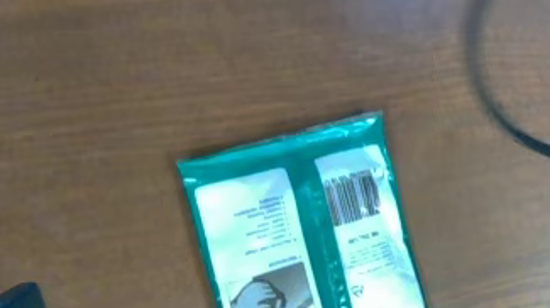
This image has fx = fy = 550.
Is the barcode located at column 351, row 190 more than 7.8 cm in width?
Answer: nope
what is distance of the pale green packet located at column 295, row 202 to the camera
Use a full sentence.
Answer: The pale green packet located at column 295, row 202 has a depth from the camera of 36.1 cm.
